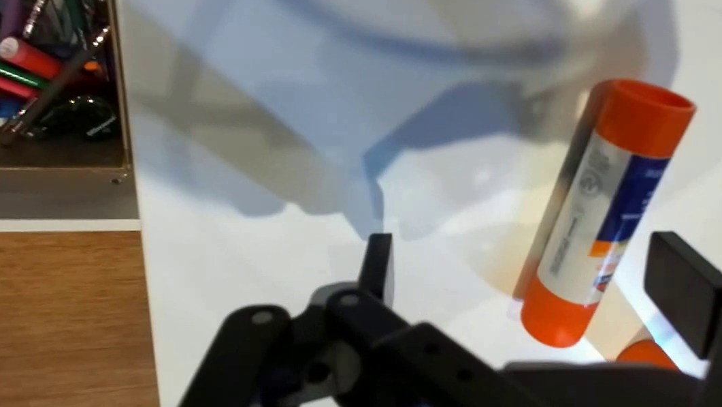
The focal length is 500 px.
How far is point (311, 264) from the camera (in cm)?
17.8
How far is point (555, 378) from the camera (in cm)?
9.4
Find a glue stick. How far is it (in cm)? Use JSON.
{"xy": [643, 115], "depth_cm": 15.6}
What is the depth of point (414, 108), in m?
0.157
